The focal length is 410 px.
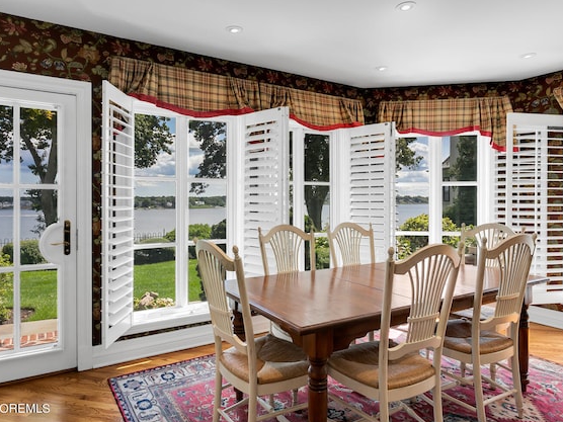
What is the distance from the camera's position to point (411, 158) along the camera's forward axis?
15.5ft

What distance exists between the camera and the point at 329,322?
71.1 inches

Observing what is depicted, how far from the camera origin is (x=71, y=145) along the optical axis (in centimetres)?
293

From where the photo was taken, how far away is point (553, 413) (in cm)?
244

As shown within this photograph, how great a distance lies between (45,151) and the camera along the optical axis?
2.90 meters

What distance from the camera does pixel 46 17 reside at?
2.79 metres

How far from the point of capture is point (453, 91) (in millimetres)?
4487

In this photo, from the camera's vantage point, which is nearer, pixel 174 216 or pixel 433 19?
pixel 433 19

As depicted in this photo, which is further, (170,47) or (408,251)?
(408,251)

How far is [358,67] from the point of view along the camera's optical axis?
3.87 m

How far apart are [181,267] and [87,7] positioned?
7.00ft

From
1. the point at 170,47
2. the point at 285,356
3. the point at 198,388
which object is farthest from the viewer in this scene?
the point at 170,47

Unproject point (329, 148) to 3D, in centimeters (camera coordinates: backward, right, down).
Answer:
(-455, 53, -70)

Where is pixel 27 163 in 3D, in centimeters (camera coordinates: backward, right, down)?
(-284, -180, -34)

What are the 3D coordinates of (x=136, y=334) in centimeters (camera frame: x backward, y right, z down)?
(-324, -117, 100)

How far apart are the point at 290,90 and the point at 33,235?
8.47ft

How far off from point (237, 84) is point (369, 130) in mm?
1474

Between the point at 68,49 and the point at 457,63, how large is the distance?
3273 millimetres

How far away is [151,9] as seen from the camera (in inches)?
105

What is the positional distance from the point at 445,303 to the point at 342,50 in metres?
2.33

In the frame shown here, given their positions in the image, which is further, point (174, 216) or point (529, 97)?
point (529, 97)

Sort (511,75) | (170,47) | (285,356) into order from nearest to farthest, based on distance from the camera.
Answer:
(285,356)
(170,47)
(511,75)

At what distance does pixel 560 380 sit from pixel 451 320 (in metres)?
0.95
